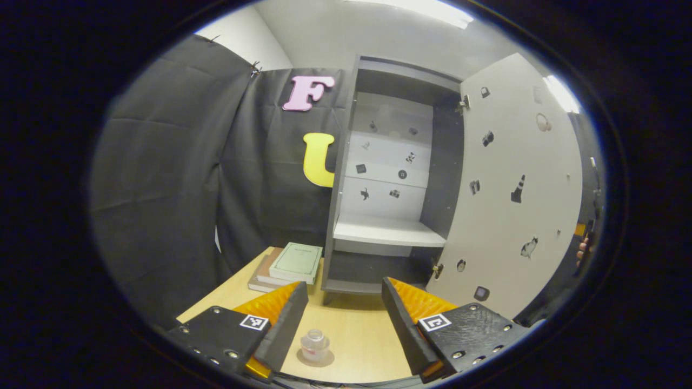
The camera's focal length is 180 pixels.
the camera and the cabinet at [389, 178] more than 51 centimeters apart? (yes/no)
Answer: yes
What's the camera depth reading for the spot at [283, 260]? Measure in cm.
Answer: I'd say 63.7 centimeters.
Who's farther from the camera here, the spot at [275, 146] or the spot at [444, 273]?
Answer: It's the spot at [275, 146].
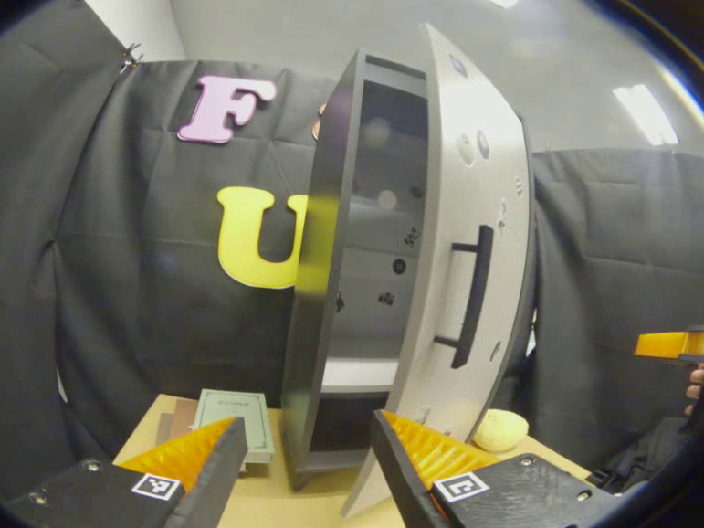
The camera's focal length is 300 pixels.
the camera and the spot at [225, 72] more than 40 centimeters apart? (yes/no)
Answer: yes
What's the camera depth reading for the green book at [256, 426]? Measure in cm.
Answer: I'd say 54.6 centimeters.
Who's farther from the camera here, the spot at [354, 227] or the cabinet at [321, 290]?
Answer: It's the spot at [354, 227].
